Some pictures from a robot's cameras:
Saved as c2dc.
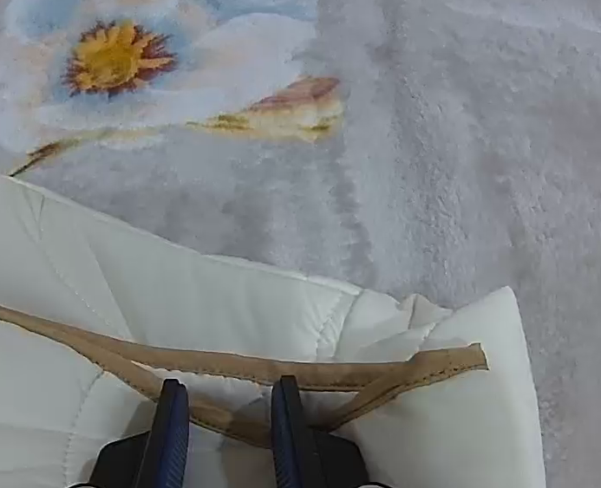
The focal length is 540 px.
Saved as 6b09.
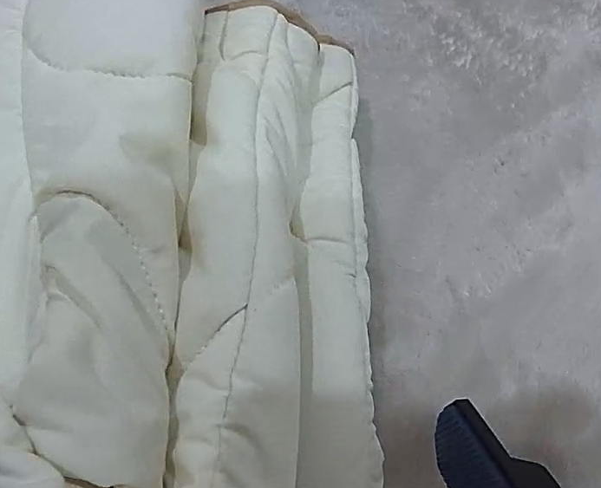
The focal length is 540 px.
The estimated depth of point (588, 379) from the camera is 5.3 inches.
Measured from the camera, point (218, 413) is 3.7 inches away.
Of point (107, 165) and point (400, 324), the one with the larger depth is point (400, 324).
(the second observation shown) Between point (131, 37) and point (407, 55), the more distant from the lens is point (407, 55).
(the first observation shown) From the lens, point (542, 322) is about 5.6 inches away.
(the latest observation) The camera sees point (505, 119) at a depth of 8.3 inches.
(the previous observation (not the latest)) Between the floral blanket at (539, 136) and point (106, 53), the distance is 7.6 inches.
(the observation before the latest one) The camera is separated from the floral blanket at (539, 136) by 7.4 inches.
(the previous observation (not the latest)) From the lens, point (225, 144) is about 7.7 inches away.
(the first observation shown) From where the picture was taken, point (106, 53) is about 8.9 inches away.
